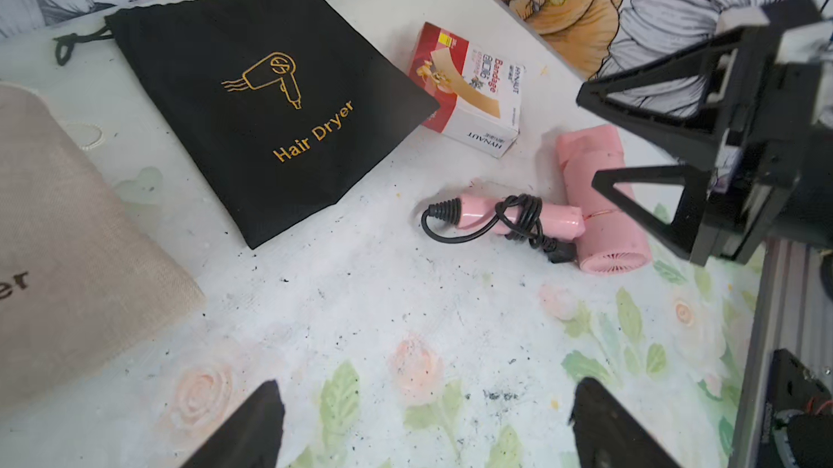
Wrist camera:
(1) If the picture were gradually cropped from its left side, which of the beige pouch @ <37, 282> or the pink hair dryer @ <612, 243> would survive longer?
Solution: the pink hair dryer
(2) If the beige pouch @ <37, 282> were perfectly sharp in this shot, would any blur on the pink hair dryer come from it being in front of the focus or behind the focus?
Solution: behind the focus
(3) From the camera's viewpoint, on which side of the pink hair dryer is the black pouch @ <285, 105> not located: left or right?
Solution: right
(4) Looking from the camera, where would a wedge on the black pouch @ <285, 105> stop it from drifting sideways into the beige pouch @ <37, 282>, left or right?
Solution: left
